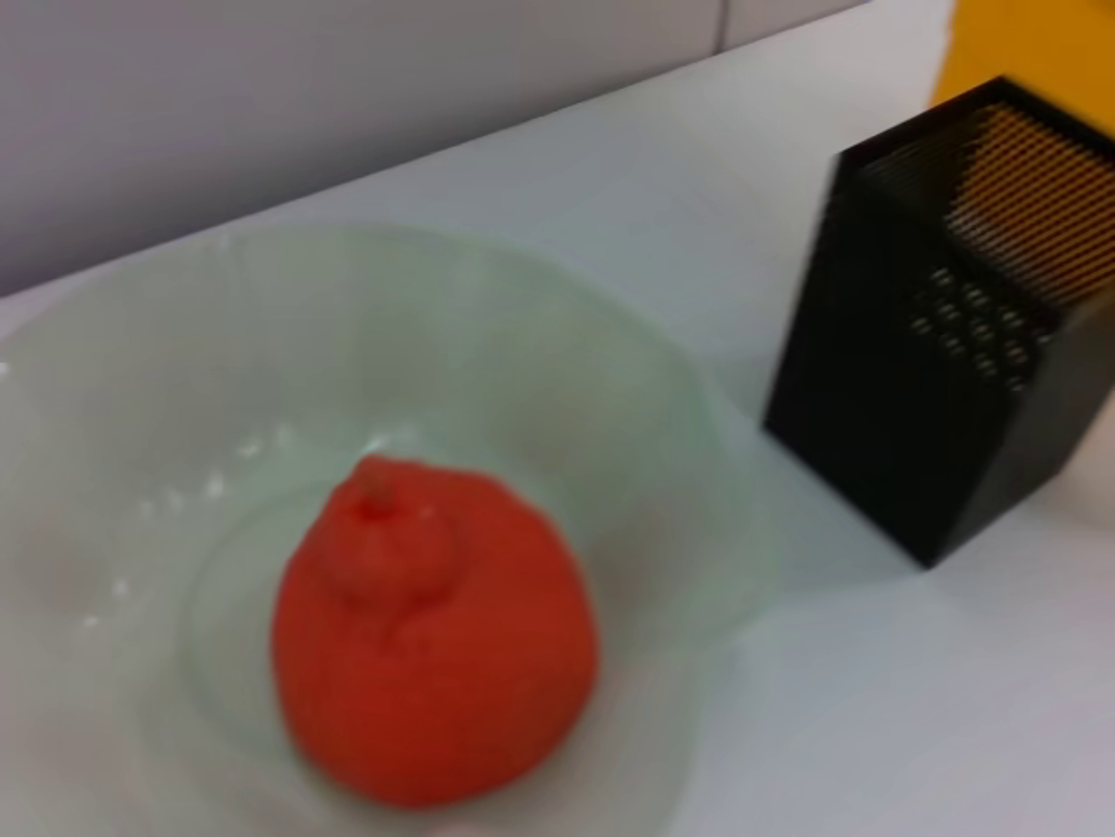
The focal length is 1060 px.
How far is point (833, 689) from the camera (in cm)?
29.9
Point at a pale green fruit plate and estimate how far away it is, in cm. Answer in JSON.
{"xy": [662, 401], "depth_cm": 30.5}
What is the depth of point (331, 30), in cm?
39.9
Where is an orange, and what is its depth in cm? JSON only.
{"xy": [434, 646], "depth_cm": 24.8}
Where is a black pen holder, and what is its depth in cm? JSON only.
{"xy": [950, 351], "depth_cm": 27.4}
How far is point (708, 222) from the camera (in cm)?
43.5
